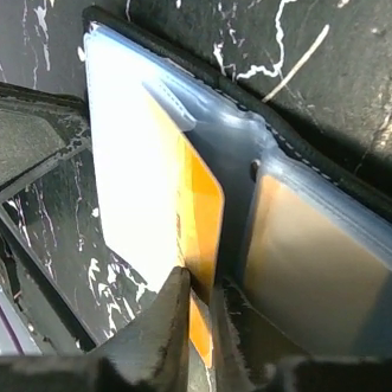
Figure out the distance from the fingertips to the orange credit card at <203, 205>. approx. 4 centimetres
